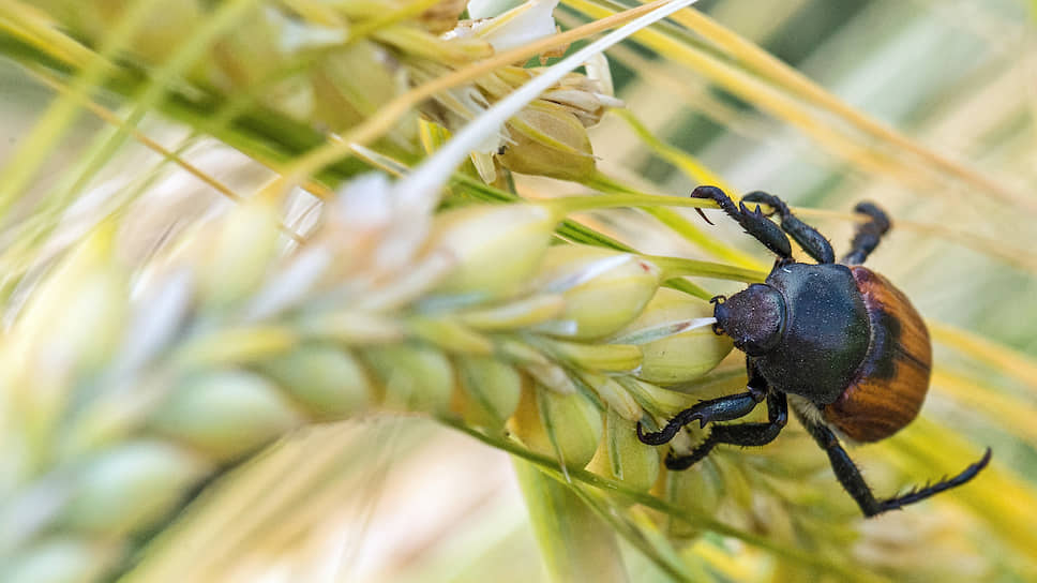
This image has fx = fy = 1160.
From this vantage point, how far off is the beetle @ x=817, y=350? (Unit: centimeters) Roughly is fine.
Maybe 6 cm.
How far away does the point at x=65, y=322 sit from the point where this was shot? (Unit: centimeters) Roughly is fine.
About 3 cm from the camera.
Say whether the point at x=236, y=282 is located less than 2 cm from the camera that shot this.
No
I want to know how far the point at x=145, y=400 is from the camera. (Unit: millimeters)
Roughly 31 mm.
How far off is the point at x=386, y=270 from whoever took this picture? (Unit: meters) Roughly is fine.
0.03 m, roughly.
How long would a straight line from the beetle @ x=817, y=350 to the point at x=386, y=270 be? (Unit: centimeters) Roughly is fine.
Just about 3 cm.
